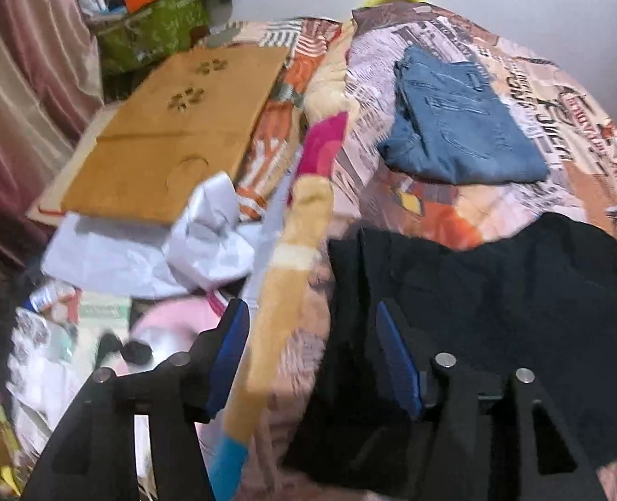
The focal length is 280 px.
the spot at pixel (209,262) depth estimate:
311 mm
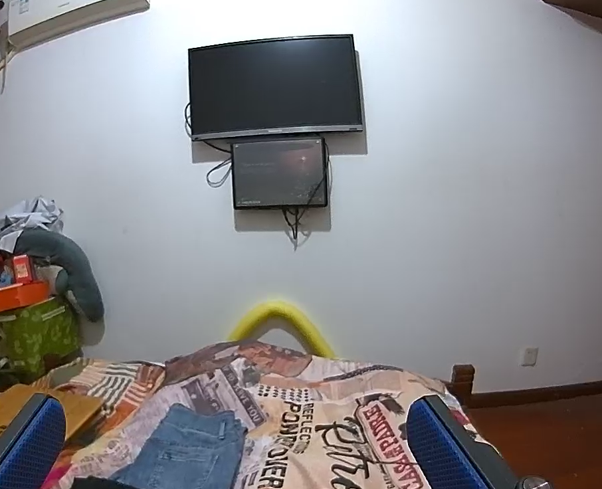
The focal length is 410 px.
the spot at pixel (14,33) depth estimate:
1618 mm
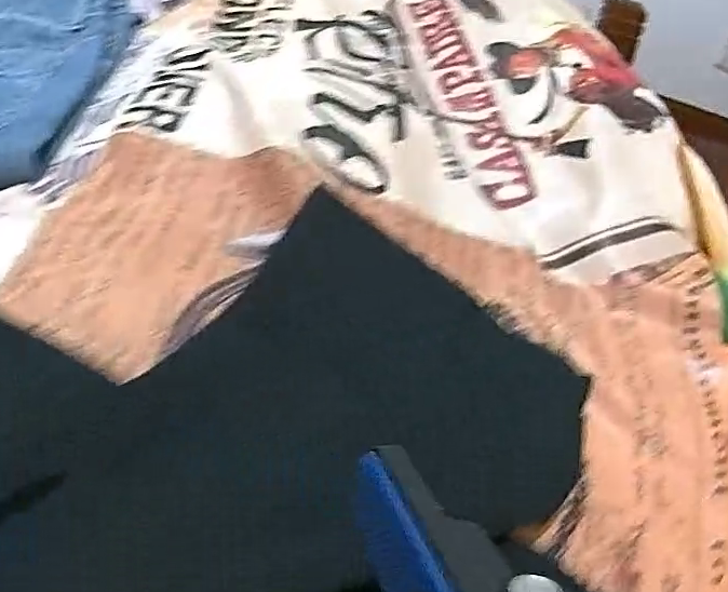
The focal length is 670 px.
the spot at pixel (164,51) depth estimate:
488 mm
